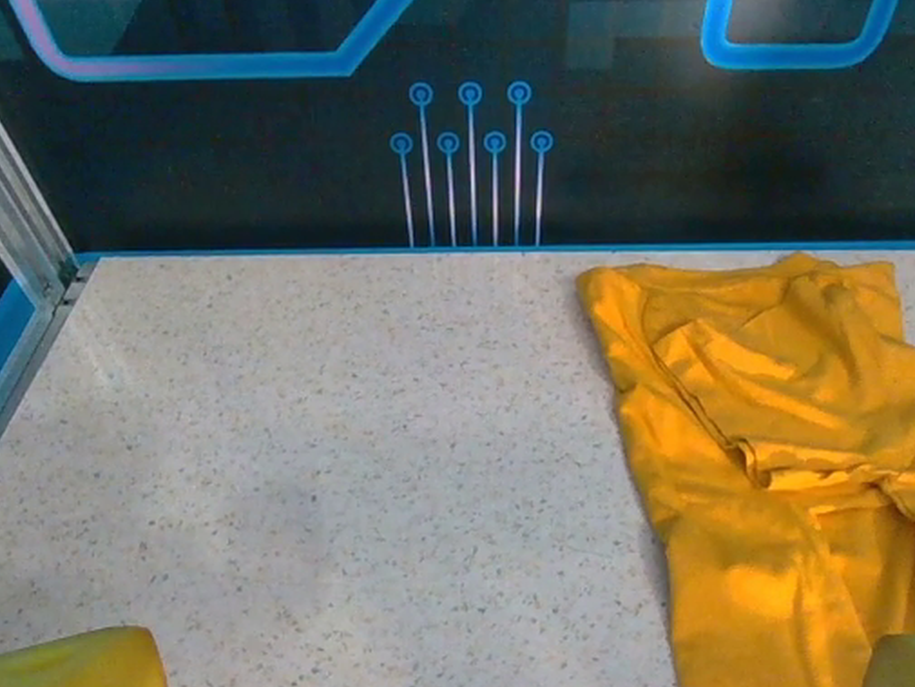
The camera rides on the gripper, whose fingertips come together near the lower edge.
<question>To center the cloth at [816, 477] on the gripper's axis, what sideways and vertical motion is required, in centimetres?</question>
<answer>18.7 cm right, 15.9 cm down.</answer>
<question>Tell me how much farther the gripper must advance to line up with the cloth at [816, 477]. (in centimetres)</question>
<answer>~30.2 cm.</answer>
